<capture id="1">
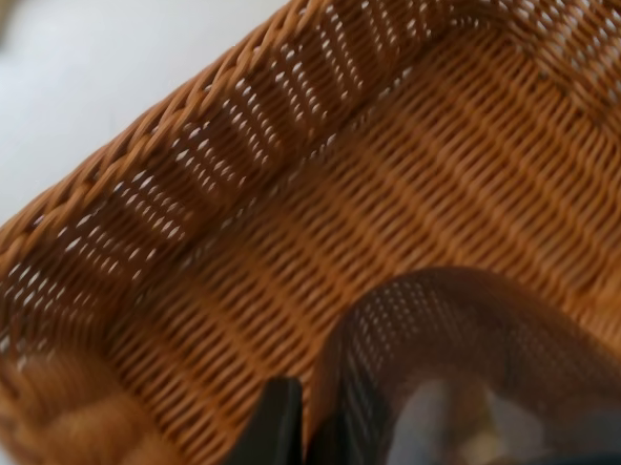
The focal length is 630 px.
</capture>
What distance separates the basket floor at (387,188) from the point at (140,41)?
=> 13.4 cm
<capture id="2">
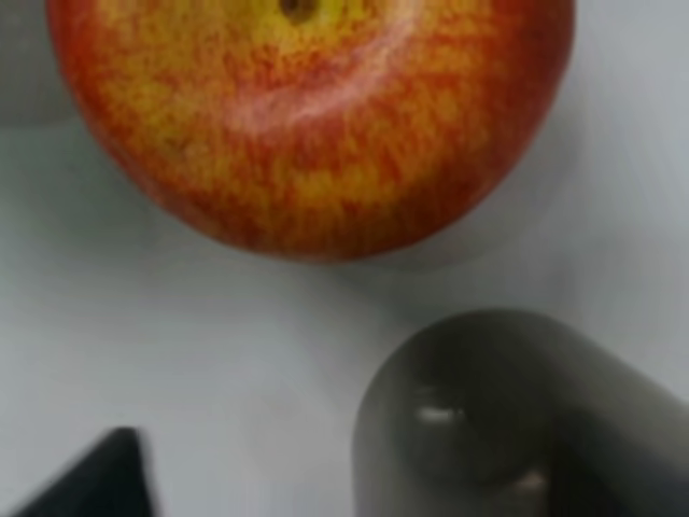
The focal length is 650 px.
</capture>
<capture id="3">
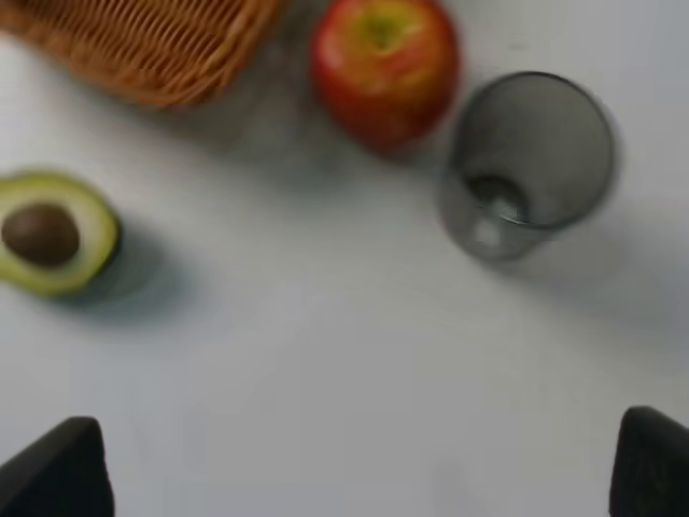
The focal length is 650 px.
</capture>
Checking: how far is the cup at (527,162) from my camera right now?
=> 35.0 cm
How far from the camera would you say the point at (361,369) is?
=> 34.9 cm
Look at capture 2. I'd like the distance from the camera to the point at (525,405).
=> 16.3 cm
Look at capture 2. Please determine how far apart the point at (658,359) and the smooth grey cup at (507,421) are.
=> 3.9 cm
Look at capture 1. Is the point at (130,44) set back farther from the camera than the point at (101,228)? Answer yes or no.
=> yes
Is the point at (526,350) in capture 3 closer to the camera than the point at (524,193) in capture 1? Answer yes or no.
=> no
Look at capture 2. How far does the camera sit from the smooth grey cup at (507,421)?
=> 16.4 cm
